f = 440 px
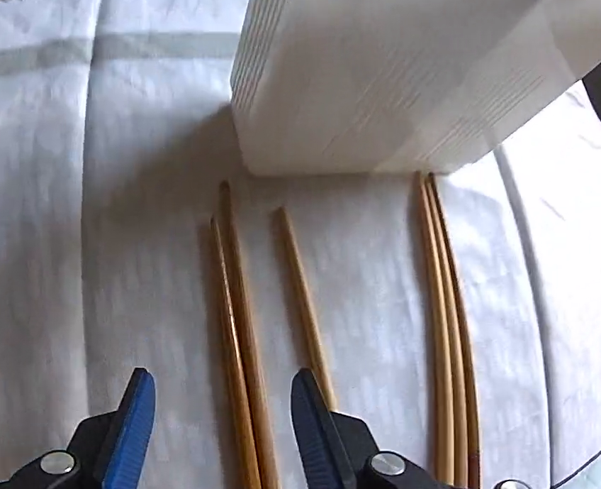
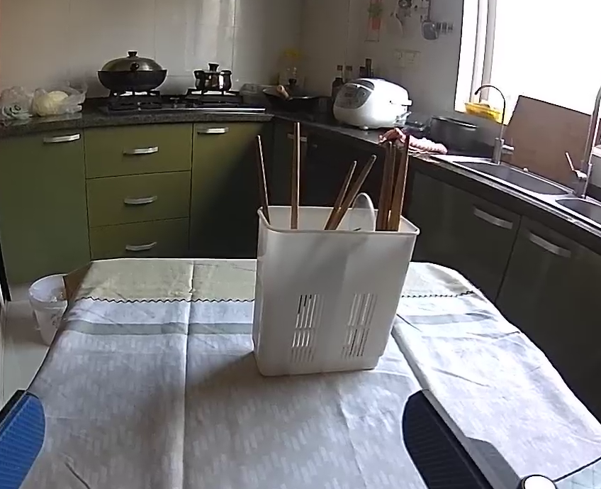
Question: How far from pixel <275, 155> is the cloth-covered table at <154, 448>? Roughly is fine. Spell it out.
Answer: one hundred eighty centimetres

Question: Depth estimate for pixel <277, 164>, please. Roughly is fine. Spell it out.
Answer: two hundred one centimetres

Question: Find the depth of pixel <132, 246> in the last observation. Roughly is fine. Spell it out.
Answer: one hundred eighty-seven centimetres

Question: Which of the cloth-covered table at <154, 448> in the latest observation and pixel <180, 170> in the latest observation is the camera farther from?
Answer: pixel <180, 170> in the latest observation

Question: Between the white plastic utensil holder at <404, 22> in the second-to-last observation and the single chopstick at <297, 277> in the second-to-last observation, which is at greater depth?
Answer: the single chopstick

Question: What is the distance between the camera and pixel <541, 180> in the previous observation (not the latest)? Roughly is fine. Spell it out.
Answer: twenty-eight centimetres

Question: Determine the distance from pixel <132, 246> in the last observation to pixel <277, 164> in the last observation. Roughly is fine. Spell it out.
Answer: seventy-seven centimetres

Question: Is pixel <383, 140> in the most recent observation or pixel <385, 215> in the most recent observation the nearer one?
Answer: pixel <385, 215> in the most recent observation

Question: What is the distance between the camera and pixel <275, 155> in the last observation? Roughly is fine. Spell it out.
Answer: two hundred one centimetres

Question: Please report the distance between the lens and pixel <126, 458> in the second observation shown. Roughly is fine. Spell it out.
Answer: thirty centimetres

